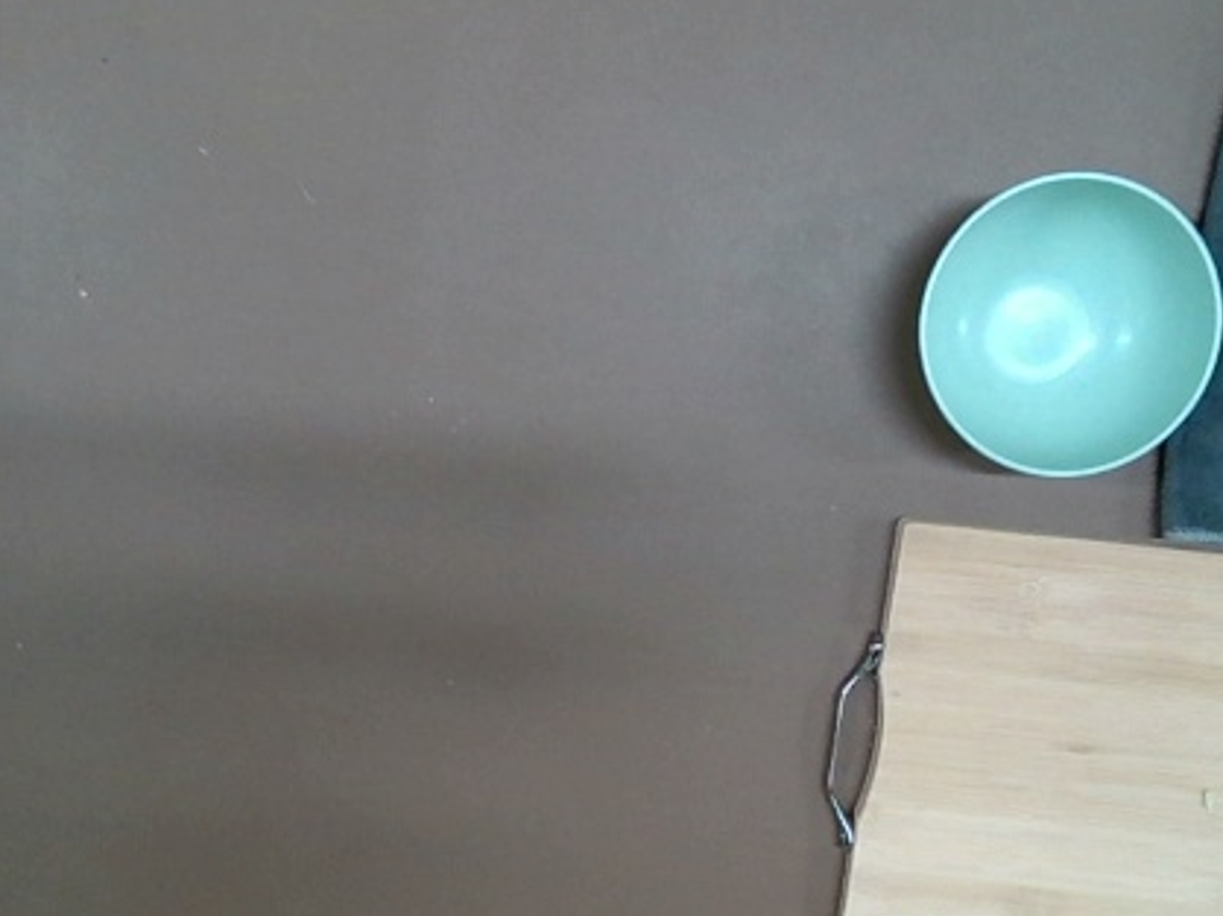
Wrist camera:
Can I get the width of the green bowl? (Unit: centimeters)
about 13.2 centimeters
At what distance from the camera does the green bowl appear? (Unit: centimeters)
about 54.1 centimeters
